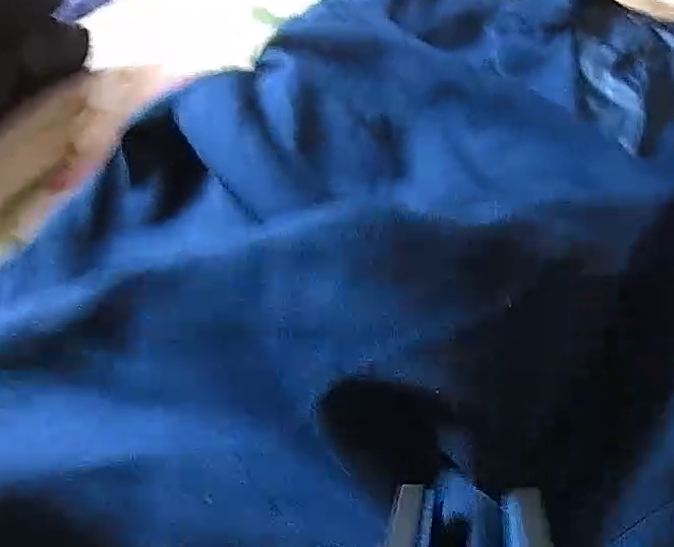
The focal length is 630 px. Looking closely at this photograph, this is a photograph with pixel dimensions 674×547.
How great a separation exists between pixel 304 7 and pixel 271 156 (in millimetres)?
231

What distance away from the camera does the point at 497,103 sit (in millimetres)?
282

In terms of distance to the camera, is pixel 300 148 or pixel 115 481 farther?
pixel 300 148

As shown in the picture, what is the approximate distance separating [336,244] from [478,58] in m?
0.219

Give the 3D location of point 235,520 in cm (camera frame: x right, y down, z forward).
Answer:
(-2.5, 5.6, 13.7)

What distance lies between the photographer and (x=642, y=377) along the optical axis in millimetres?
148

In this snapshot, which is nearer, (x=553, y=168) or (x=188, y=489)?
(x=188, y=489)

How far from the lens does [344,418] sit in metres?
0.144

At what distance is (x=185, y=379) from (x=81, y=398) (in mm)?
35

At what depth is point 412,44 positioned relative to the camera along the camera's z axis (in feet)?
1.064

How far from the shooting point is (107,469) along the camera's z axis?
14.5 cm

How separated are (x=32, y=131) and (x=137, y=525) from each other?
30.5cm

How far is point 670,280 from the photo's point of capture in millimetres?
165

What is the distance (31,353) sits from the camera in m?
0.182

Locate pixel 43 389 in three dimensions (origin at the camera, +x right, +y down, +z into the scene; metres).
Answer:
(-0.091, 0.032, 0.174)

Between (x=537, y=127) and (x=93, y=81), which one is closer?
(x=537, y=127)

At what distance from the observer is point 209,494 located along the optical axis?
0.465 feet
